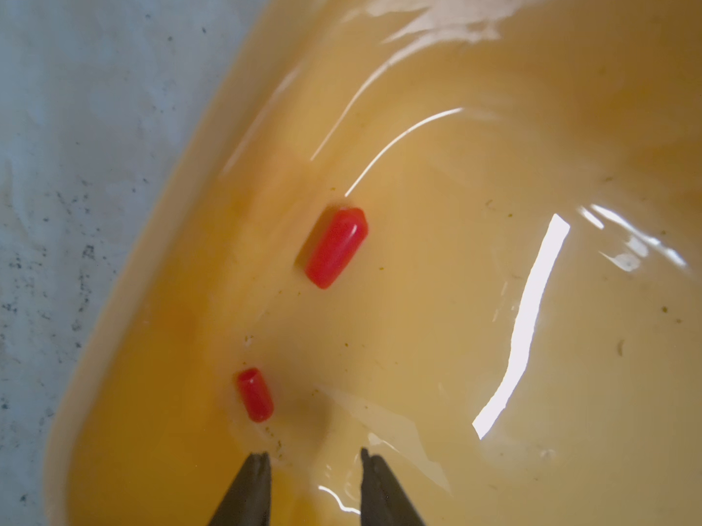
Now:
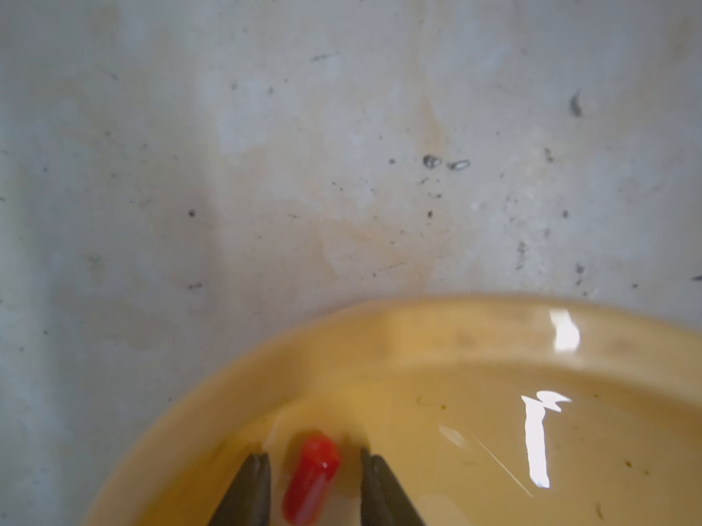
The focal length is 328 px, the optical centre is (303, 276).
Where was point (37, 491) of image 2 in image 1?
[134, 192]
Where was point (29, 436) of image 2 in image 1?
[146, 134]
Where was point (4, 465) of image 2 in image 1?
[109, 153]
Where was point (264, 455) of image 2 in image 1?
moved
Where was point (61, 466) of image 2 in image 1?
[167, 177]
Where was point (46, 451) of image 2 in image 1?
[157, 156]
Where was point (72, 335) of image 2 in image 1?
[232, 45]
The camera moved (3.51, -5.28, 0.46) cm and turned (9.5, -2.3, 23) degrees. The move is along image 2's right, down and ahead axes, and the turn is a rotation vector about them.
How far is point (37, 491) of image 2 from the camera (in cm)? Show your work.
Same point in image 1: (134, 192)
Lens distortion: small, but non-square pixels can throw off triangulation
Estimated depth ≈ 11.2 cm
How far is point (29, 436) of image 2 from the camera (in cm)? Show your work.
Same point in image 1: (146, 134)
Lens distortion: small, but non-square pixels can throw off triangulation
Estimated depth ≈ 10.9 cm
